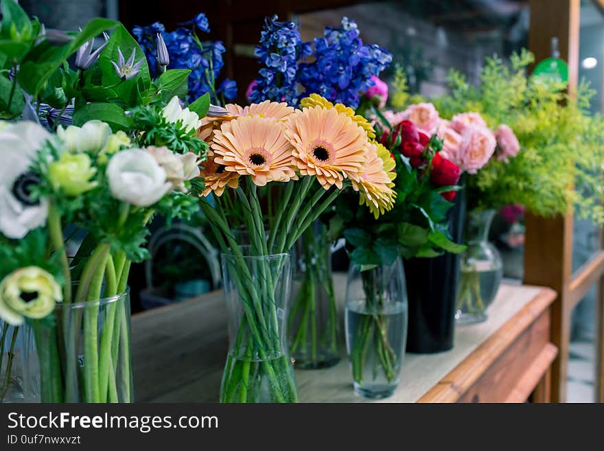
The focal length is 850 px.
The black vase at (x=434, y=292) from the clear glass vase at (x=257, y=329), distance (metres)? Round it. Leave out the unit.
0.5
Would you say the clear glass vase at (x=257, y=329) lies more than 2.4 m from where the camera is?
Nope
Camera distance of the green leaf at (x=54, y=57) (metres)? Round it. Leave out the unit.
0.9
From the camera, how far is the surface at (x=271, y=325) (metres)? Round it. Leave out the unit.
1.1
